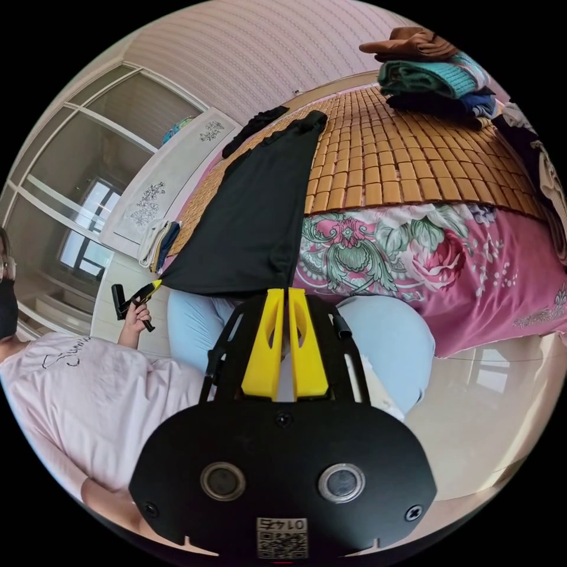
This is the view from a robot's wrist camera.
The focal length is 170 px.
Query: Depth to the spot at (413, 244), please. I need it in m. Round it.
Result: 0.15 m
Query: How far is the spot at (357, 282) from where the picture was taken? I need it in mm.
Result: 215 mm
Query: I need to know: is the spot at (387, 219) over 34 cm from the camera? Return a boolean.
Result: False
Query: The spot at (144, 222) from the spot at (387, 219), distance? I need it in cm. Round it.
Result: 170 cm
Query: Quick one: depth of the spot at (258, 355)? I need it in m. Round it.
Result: 0.07 m
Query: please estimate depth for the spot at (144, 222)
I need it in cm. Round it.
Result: 107 cm
